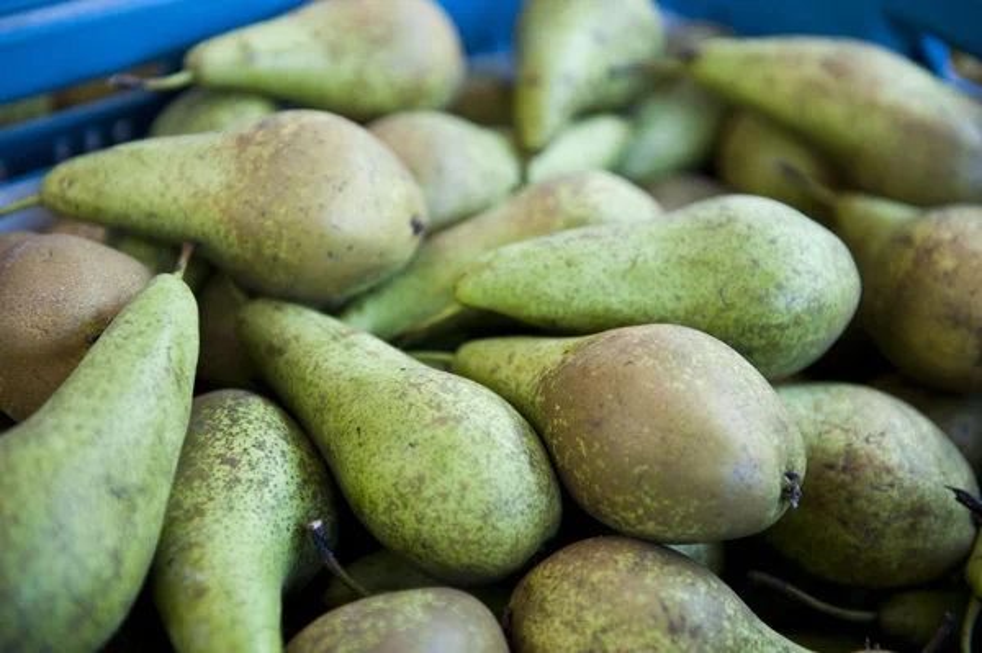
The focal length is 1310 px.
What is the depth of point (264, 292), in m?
0.392
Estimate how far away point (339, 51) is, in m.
0.448
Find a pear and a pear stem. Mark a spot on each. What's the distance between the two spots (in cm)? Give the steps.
Pear: at (683, 280), depth ≈ 36.5 cm
Pear stem: at (812, 599), depth ≈ 35.9 cm
Gap across the image ≈ 9.4 cm
Depth gap = 36.5 - 35.9 = 0.6 cm
Total distance = √(gap across the image² + depth gap²) = √(9.4² + 0.6²) = 9.4 cm
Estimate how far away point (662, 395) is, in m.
0.321
